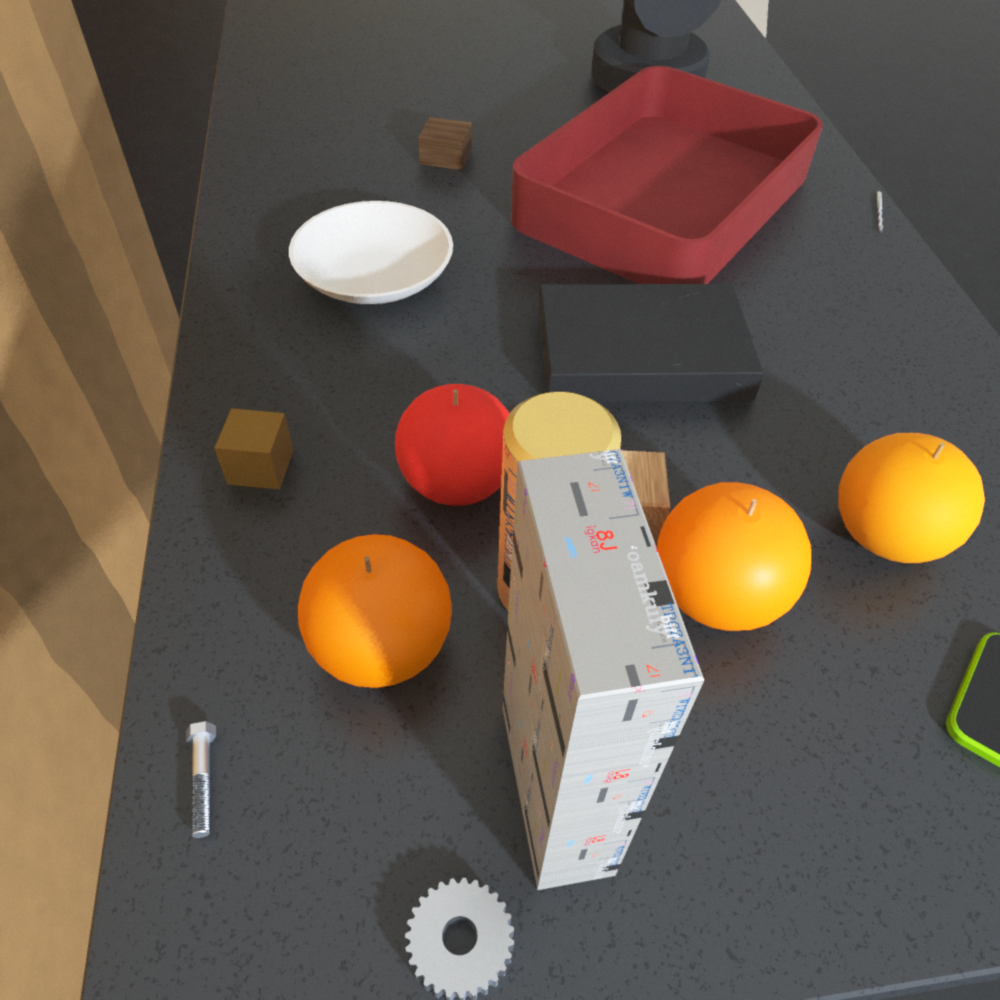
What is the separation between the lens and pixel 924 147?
2701 millimetres

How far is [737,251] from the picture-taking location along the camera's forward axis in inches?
27.28

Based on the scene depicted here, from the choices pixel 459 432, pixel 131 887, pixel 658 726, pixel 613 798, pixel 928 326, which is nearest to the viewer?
pixel 658 726

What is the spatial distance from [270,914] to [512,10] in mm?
983

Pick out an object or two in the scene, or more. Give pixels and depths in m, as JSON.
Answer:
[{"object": "gear", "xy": [472, 964], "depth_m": 0.350}, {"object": "block", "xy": [445, 143], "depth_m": 0.747}]

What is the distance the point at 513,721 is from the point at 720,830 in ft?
0.37

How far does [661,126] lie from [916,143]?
93.34 inches

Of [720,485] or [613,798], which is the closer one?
[613,798]

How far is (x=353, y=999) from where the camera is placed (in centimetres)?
35.2

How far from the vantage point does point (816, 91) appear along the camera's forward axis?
2.93 meters

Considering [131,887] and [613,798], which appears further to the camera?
[131,887]

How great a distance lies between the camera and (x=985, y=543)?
20.10 inches

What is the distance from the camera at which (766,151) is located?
78.7cm

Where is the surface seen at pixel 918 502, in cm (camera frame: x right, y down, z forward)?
(22.4, 0.1, 45.1)

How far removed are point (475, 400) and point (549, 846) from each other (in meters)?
0.25

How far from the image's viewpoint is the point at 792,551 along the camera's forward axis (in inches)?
16.61

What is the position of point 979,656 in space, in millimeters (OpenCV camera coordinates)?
(257, 84, 452)

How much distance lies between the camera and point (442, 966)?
13.76 inches
